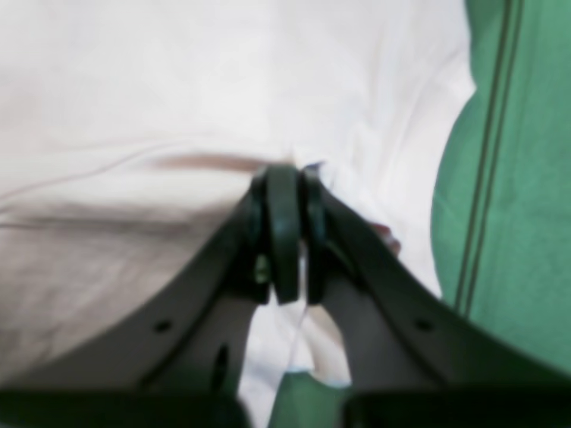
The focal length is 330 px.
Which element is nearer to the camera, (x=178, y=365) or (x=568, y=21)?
(x=178, y=365)

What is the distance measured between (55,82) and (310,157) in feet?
0.494

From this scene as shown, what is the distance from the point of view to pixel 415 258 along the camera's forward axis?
0.168 m

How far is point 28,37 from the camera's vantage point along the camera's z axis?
19.1 cm

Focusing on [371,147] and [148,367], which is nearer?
[148,367]

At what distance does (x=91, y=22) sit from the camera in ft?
0.619

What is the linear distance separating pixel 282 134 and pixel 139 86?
0.086m

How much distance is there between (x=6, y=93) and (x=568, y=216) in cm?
30.9

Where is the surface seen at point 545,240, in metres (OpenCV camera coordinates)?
(0.134, 0.014, 0.162)

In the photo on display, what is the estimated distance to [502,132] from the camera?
165mm

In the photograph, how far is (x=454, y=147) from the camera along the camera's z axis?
16.7cm

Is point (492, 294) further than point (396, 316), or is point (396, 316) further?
point (492, 294)

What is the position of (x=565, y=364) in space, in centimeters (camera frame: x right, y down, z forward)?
(14.4, 7.8, 16.0)

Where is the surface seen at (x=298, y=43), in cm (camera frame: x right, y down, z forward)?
(0.7, -9.3, 17.7)

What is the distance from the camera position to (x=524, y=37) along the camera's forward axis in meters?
0.164

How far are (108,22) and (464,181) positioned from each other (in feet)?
0.708

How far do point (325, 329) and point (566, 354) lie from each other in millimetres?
124

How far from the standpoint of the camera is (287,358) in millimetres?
173

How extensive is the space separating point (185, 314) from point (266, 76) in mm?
150

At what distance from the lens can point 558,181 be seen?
16.1cm

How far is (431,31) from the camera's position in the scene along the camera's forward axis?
6.66 inches
